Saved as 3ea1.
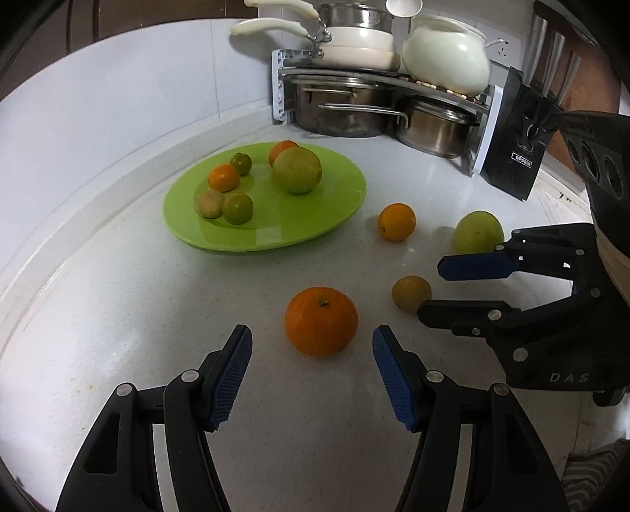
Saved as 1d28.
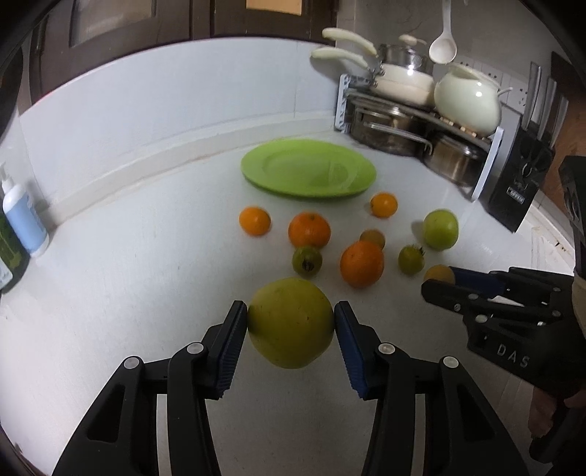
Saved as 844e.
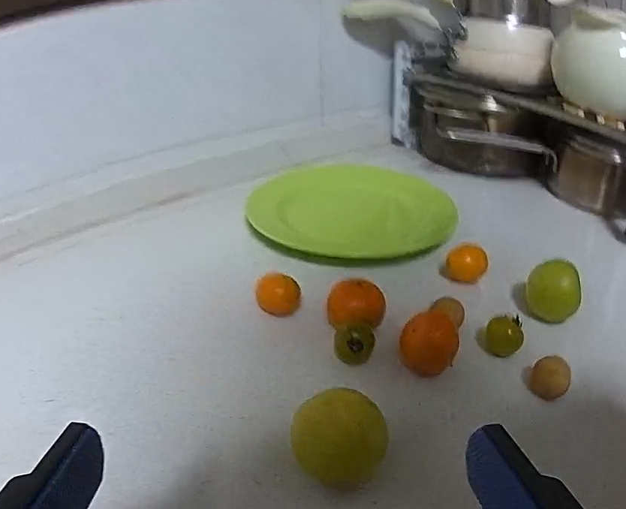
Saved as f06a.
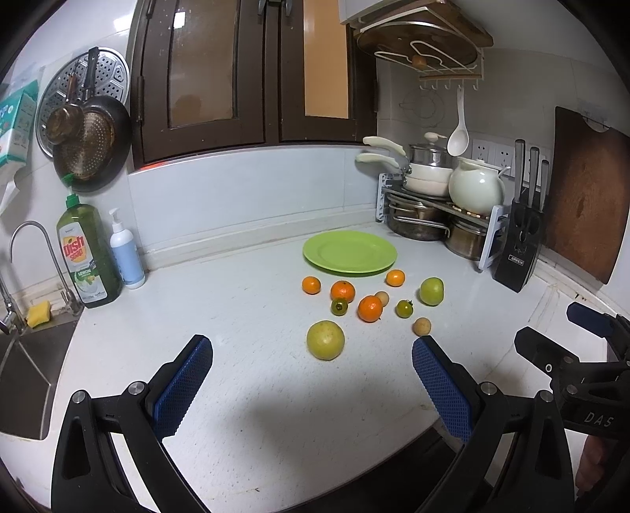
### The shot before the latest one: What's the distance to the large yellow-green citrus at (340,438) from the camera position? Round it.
approximately 20 centimeters

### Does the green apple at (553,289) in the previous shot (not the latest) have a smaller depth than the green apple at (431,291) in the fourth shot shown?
yes

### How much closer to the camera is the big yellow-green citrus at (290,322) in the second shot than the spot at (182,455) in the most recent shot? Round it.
7 centimeters

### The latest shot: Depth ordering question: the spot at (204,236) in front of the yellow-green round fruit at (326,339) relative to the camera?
no

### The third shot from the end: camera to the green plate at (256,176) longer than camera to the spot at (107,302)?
yes

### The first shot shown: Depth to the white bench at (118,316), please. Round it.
approximately 15 centimeters

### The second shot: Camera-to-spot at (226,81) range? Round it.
approximately 34 centimeters

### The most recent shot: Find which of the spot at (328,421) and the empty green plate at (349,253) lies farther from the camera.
the empty green plate at (349,253)

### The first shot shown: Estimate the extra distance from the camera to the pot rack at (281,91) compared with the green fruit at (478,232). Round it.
approximately 22 centimeters

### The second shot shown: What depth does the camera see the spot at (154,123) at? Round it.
approximately 31 centimeters

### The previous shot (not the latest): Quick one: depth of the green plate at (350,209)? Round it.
approximately 50 centimeters

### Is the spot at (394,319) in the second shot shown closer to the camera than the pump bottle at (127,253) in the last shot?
yes

